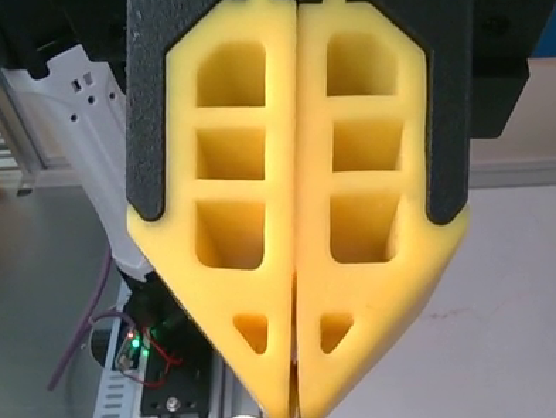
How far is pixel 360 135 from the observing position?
8.5 centimetres

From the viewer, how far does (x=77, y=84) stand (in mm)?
403

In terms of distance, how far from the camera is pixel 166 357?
570 millimetres

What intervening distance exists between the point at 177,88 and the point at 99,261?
0.651 meters

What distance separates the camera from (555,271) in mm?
645

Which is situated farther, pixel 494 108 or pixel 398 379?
pixel 398 379

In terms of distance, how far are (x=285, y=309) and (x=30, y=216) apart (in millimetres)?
761

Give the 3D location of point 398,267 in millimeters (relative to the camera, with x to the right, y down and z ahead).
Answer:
(17, 8, 80)

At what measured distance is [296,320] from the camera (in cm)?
8.1

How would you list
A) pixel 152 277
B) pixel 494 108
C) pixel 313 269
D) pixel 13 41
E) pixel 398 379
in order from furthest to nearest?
pixel 398 379
pixel 152 277
pixel 13 41
pixel 494 108
pixel 313 269

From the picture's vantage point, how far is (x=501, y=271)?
0.650m

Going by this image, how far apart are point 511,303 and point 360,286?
60.1cm

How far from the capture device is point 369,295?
0.080m

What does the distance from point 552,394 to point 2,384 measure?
0.575 metres

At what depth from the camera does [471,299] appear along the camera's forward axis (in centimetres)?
62.5

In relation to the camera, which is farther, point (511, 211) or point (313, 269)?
point (511, 211)

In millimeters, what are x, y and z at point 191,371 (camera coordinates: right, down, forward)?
(-90, 171, 572)

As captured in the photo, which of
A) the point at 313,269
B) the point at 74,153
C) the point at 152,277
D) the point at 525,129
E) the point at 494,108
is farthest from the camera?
the point at 525,129

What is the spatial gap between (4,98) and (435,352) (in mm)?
630

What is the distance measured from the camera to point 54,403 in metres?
0.565

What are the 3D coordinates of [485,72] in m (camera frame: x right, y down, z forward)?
(0.047, -0.030, 0.126)

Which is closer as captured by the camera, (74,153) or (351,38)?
(351,38)
